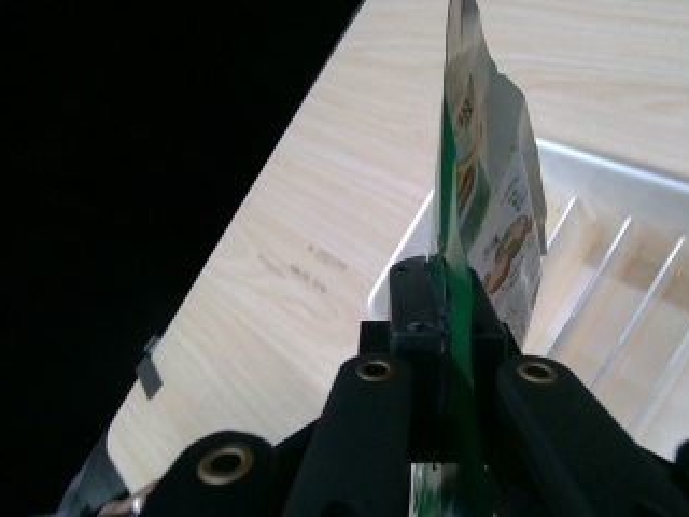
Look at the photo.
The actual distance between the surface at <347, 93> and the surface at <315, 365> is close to 10.4 in.
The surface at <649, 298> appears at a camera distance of 9.6 in.
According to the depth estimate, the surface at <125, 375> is 23.3 in from the camera.
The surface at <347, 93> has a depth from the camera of 18.3 in.
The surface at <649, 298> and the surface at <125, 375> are 22.5 in apart.
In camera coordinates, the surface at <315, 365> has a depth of 15.0 in.
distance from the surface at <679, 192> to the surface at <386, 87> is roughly 11.8 in
